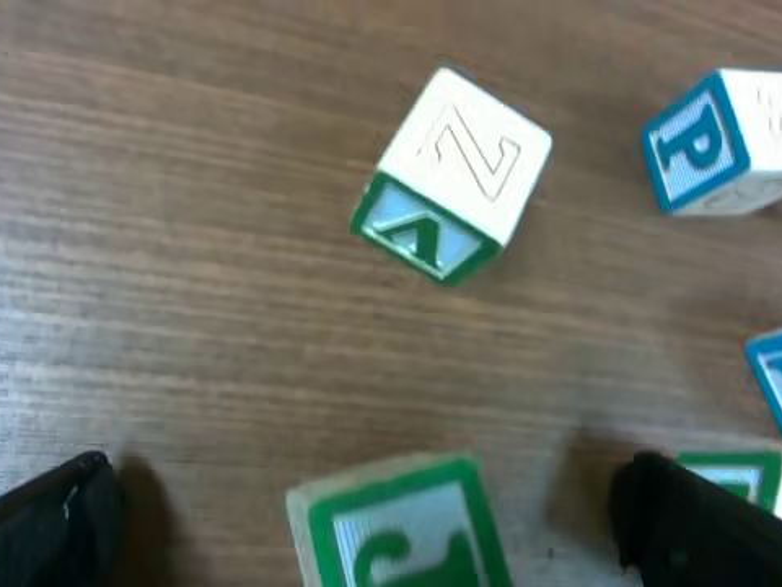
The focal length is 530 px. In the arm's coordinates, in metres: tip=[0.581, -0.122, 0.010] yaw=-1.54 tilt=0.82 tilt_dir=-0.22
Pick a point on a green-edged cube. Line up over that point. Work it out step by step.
Green-edged cube: at (398, 530)
Where the gripper would land: (368, 482)
Error right in the picture ≈ 0.002 m
Error up in the picture ≈ -0.007 m
Picture right, in the arm's axes = (cos(yaw), sin(yaw)) = (cos(-1.54), sin(-1.54)) = (0.031, -1.000)
Picture up, in the arm's axes = (-sin(yaw), cos(yaw)) = (1.000, 0.031)
Move = error right × picture right + error up × picture up = 0.002 × (0.031, -1.000) + (-0.007) × (1.000, 0.031) = (-0.007, -0.002) m
New position = tip + move = (0.581, -0.122) + (-0.007, -0.002) = (0.574, -0.124) m
Distance to move = √((-0.007)² + (-0.002)²) = 0.007 m
Already lined up (within 0.02 m)? 0.007 < 0.02, so yes
